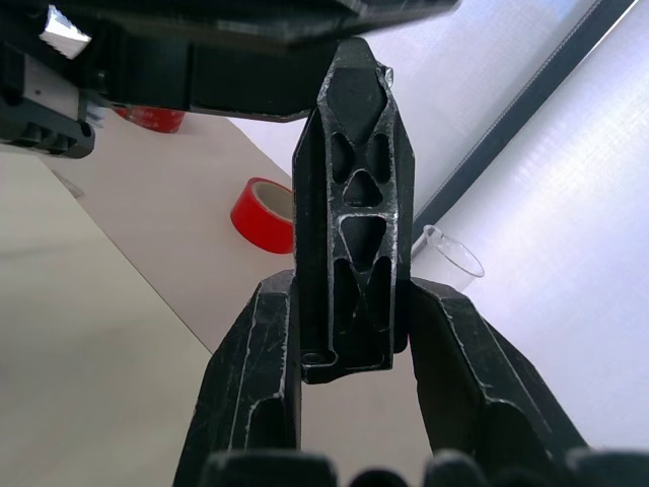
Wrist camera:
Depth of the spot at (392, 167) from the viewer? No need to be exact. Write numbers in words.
Nine centimetres.

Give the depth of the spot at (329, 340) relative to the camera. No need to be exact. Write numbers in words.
Nine centimetres.

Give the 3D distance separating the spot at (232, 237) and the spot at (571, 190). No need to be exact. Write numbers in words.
Fifty-seven centimetres.

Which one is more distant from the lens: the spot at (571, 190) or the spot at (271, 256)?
The spot at (571, 190).

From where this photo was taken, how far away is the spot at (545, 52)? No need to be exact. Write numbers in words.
Sixty-seven centimetres.

